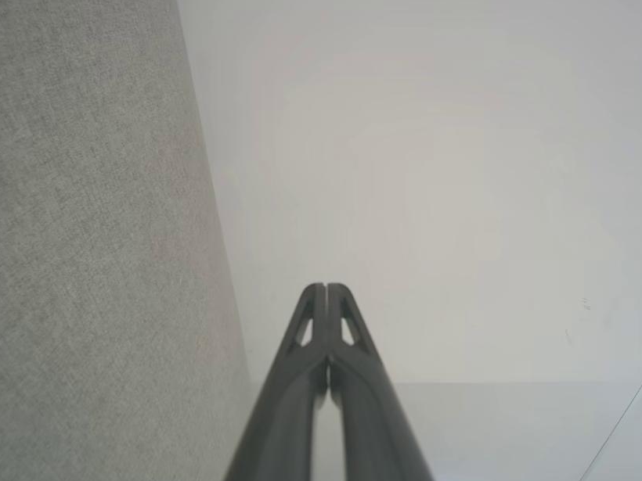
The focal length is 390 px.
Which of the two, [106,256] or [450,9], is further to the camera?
[450,9]

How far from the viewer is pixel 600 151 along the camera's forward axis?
0.515 metres

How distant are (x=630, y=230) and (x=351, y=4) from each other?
1.769ft

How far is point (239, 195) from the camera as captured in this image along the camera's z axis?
62.8 centimetres

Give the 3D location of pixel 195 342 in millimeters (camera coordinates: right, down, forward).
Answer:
(-112, 90, 345)

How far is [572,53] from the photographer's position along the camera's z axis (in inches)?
17.88

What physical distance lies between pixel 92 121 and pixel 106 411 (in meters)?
0.163

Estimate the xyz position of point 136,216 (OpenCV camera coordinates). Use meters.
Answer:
(-0.119, -0.016, 0.248)

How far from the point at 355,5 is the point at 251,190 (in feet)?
0.998

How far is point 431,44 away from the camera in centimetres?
47.9

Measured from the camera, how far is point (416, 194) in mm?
583

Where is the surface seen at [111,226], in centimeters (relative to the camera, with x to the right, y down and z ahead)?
(-12.1, -0.8, 22.2)

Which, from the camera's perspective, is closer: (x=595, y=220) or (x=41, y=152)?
(x=41, y=152)

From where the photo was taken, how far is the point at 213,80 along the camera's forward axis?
0.530 meters

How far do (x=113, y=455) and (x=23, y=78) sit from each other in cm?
20.9

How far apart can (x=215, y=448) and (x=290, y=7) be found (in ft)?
1.724

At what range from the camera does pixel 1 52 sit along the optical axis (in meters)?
0.151

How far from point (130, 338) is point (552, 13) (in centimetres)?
55.7

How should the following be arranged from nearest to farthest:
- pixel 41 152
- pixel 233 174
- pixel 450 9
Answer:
pixel 41 152 < pixel 450 9 < pixel 233 174

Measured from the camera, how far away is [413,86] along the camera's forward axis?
507mm

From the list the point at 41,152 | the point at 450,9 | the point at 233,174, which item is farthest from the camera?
the point at 233,174

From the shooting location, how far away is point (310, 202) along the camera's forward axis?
610mm

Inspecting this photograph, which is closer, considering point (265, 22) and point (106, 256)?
point (106, 256)
